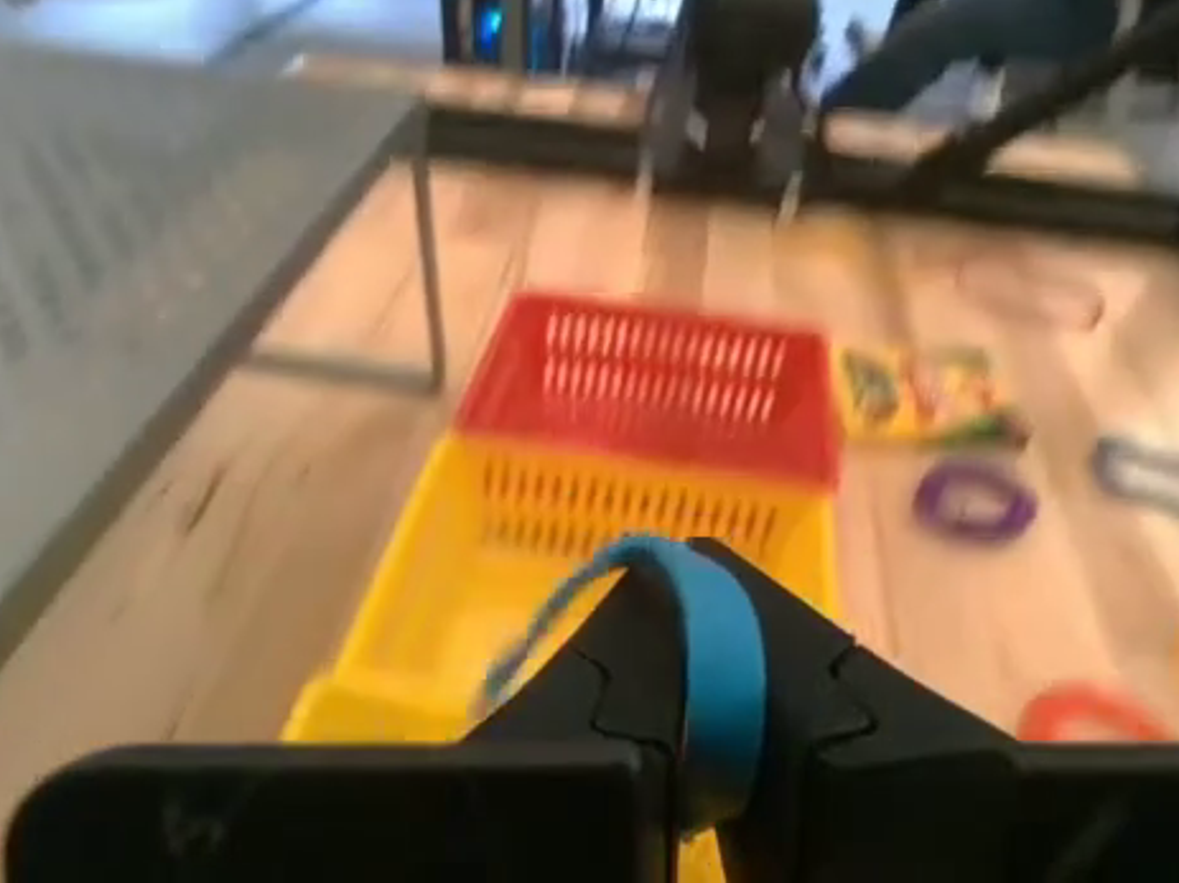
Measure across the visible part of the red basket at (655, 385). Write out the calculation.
Physical span ≈ 15.3 cm
Edge pixels: (485, 359), (830, 410)
Span in pixels = √((830 − 485)² + (410 − 359)²) = 349 px
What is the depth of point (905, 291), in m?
0.536
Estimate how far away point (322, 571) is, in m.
0.342
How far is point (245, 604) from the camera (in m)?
0.326
